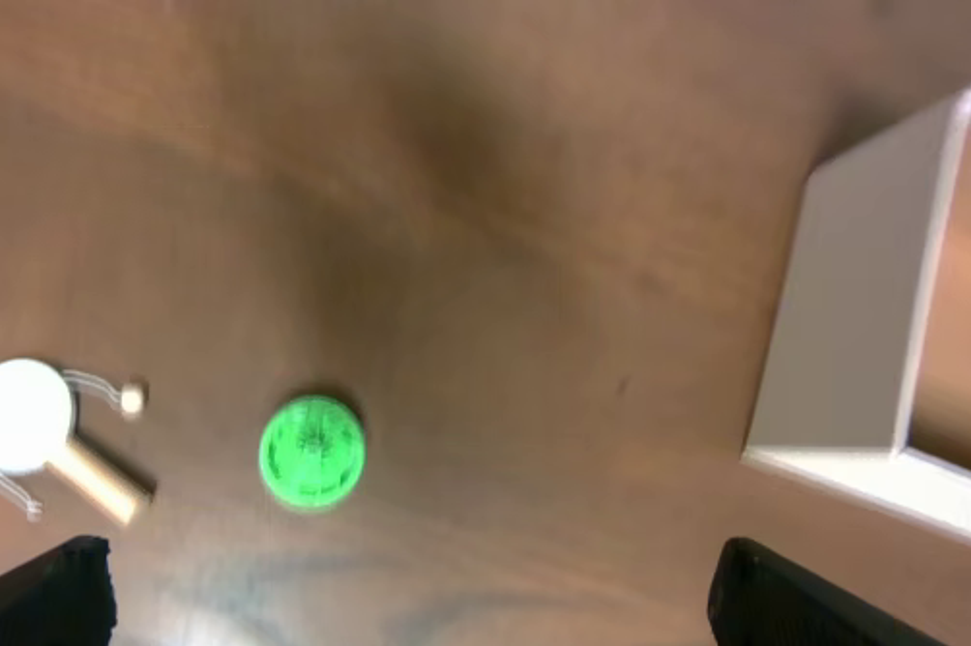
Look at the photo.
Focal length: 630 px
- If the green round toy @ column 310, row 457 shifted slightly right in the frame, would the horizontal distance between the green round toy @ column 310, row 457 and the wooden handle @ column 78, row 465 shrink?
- no
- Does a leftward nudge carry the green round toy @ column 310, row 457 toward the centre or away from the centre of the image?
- away from the centre
